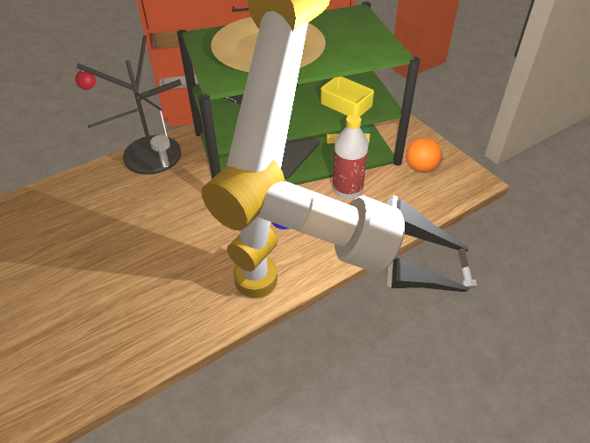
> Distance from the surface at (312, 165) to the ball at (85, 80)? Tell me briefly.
Looks like 529 millimetres.
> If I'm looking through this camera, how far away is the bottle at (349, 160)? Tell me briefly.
1107 millimetres from the camera.
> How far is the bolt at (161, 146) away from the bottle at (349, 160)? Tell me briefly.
Looks like 392 millimetres.
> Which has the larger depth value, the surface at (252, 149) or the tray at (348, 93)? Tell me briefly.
My answer is the tray at (348, 93).
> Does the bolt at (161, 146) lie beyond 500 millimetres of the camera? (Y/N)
Y
